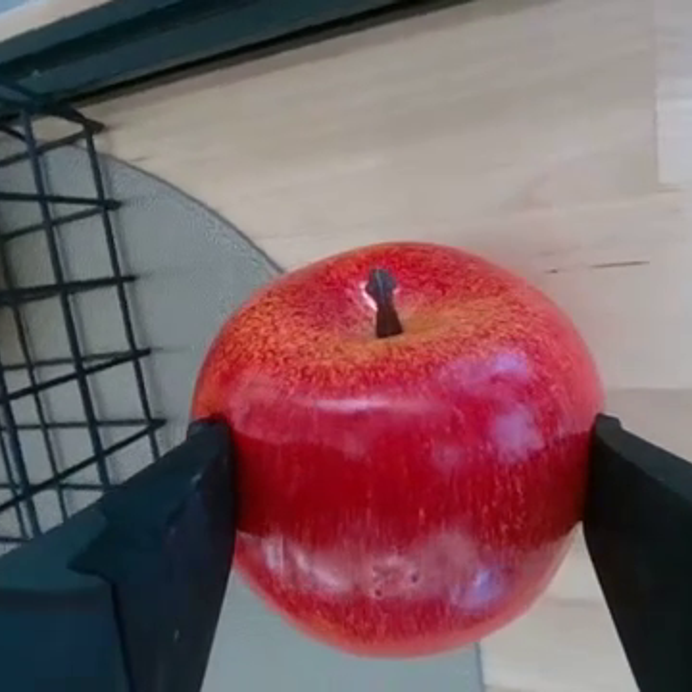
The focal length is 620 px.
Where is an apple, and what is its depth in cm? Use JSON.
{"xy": [400, 385], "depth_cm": 8.9}
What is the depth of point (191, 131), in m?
0.19
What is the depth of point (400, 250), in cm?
11.7
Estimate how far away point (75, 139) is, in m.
0.21
